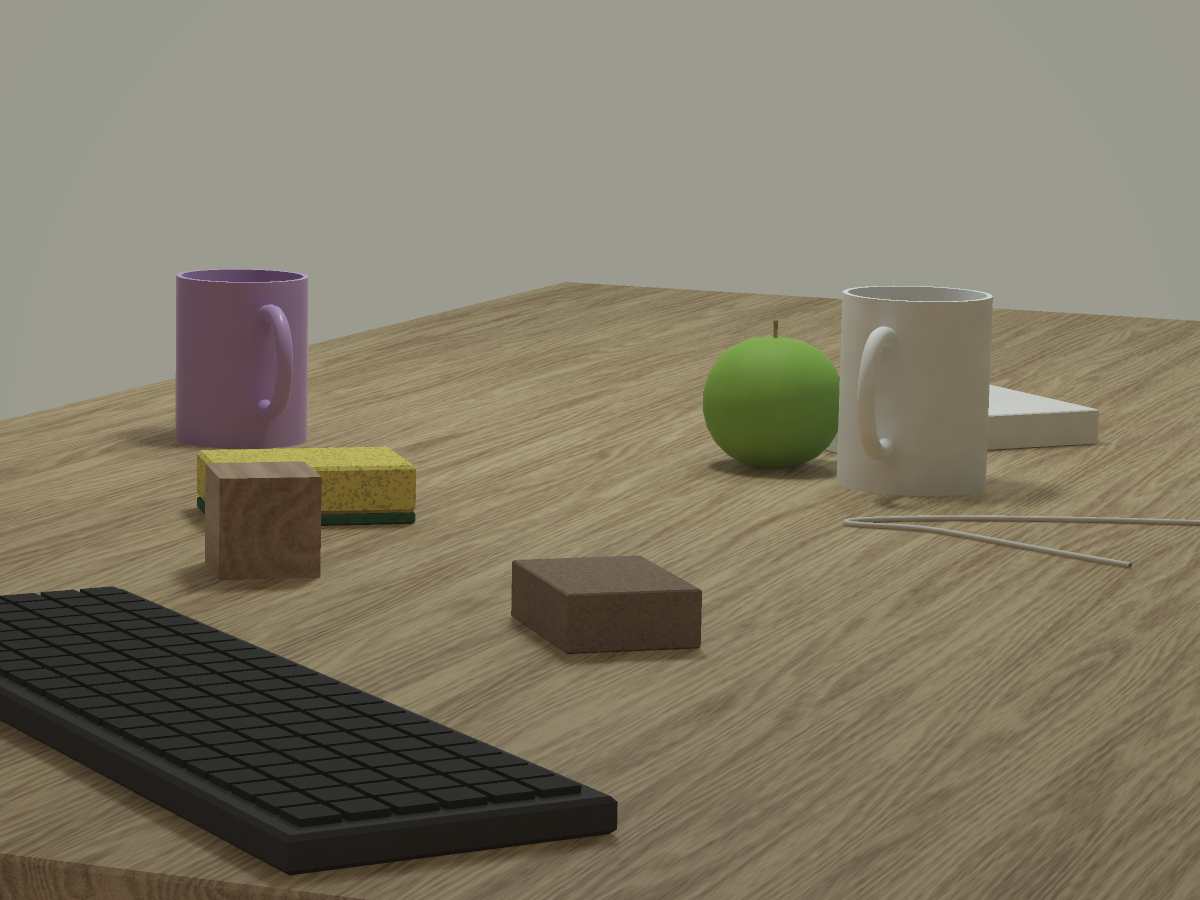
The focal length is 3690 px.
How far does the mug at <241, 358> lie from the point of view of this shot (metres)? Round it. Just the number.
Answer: 2.2
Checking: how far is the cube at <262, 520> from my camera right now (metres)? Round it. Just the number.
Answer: 1.8
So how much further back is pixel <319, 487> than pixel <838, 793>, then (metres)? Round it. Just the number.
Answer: 0.4
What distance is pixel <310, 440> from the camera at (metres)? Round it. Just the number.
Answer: 2.2
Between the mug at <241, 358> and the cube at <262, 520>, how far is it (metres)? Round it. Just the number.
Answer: 0.4
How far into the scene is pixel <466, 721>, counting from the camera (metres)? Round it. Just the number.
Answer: 1.5
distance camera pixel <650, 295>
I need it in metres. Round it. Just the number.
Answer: 3.1
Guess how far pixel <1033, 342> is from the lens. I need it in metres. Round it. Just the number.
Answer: 2.8
